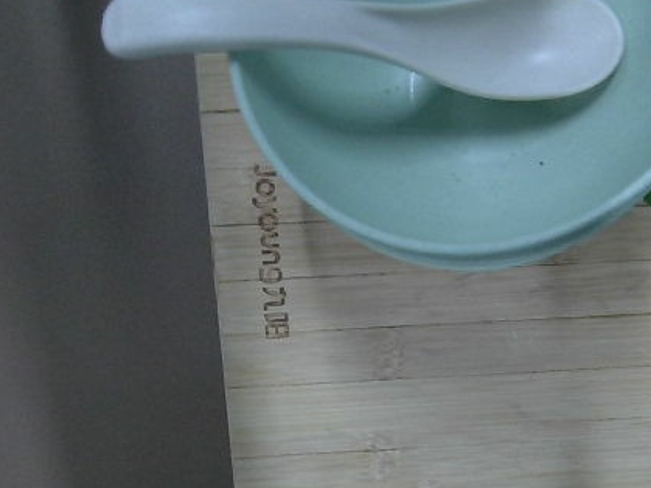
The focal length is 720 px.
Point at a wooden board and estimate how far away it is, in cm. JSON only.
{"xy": [403, 393], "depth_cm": 30.5}
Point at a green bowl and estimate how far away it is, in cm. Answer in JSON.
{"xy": [443, 177], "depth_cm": 23.4}
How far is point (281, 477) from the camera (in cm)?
30.9
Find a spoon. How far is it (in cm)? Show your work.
Location: (539, 41)
Endpoints: (104, 41), (622, 43)
Span in the image = sqrt((622 - 104)^2 + (43 - 41)^2) = 518 px
Physical span: about 15.0 cm
Distance = focal length * physical span / span in the image = 720 * 15.0 / 518 = 20.8 cm
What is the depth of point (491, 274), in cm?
29.9
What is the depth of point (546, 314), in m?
0.302
